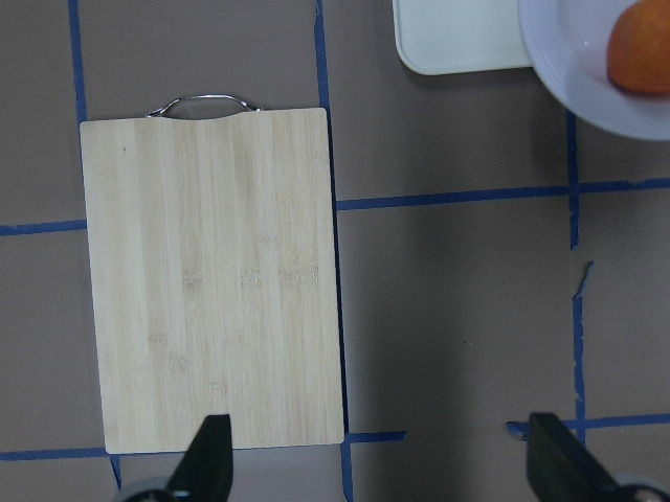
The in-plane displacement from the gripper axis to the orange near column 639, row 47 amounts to 20.7 cm right and 18.5 cm up.
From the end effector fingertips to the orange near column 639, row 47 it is 35.4 cm.
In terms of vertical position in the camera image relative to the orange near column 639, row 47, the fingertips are further down.
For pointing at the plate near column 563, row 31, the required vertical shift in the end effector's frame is up.
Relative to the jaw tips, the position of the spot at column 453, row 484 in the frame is lower.
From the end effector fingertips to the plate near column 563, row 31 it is 38.4 cm.
